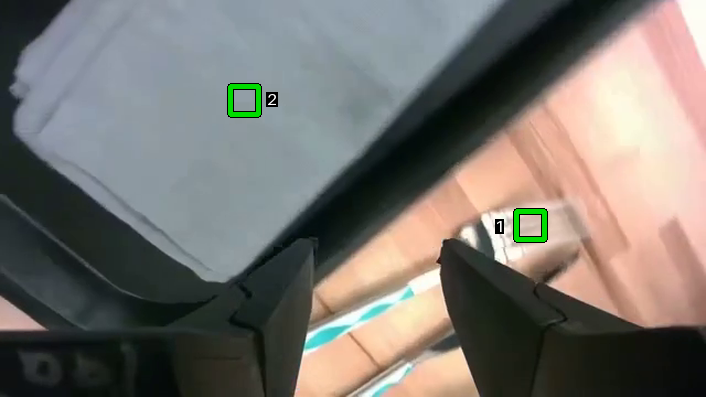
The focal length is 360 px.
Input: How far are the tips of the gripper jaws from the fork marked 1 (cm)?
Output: 12.2 centimeters
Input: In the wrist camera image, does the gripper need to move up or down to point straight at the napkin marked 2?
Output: up
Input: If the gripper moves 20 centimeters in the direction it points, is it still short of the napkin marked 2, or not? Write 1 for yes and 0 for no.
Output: 0
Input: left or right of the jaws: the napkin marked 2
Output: left
